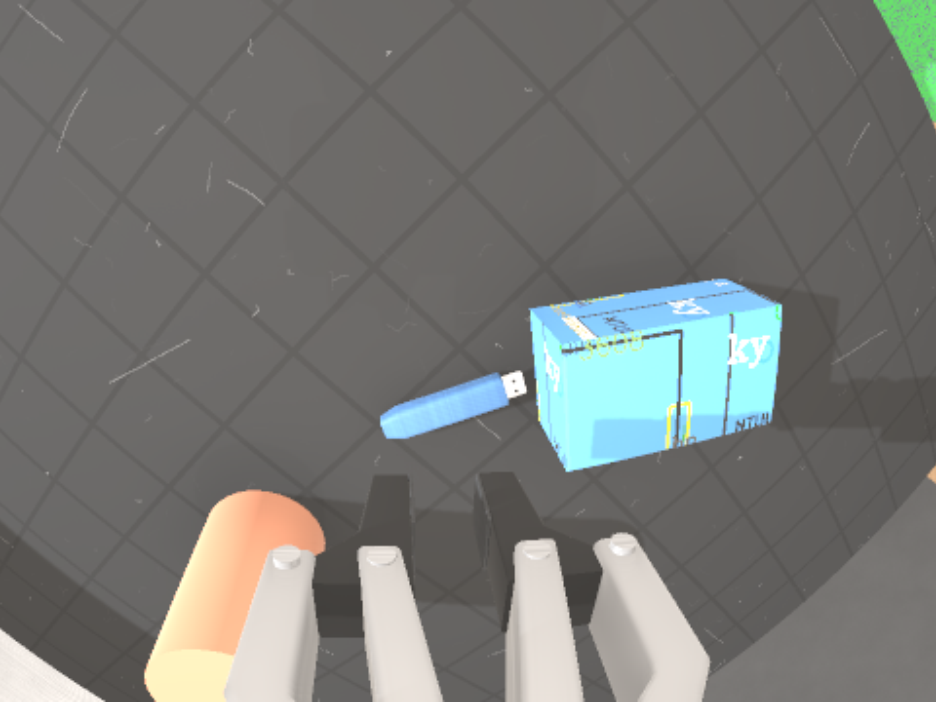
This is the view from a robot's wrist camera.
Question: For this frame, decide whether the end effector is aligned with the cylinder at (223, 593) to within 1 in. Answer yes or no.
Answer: no

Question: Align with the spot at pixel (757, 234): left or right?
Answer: right

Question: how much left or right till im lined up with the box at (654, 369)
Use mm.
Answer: 62 mm right

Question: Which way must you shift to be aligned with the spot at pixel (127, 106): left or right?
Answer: left

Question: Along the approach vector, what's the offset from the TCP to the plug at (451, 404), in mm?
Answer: 63 mm

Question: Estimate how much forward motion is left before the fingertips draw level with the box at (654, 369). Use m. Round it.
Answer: 0.04 m

